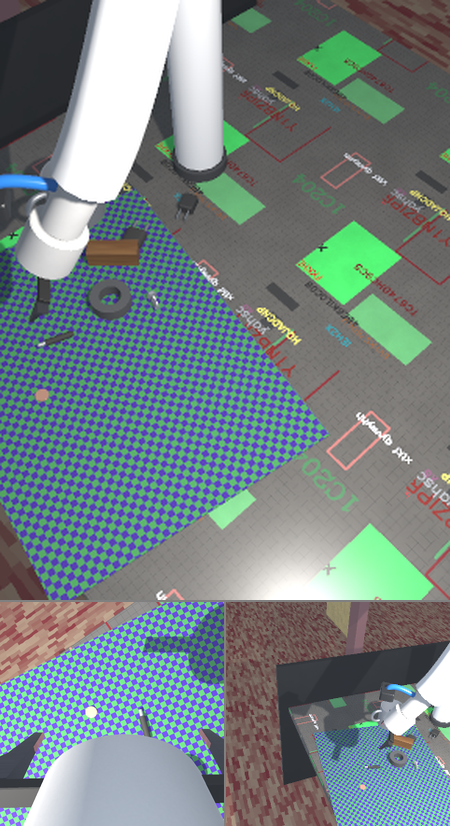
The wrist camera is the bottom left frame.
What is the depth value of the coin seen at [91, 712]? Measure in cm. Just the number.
30

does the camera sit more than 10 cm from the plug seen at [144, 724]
yes

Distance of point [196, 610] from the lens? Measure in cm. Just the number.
29

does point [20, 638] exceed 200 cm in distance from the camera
no

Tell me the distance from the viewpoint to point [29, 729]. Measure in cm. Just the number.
32

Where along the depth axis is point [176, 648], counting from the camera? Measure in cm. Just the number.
29

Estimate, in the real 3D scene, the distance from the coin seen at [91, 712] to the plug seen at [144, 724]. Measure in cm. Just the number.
8

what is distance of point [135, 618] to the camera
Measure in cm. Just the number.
30

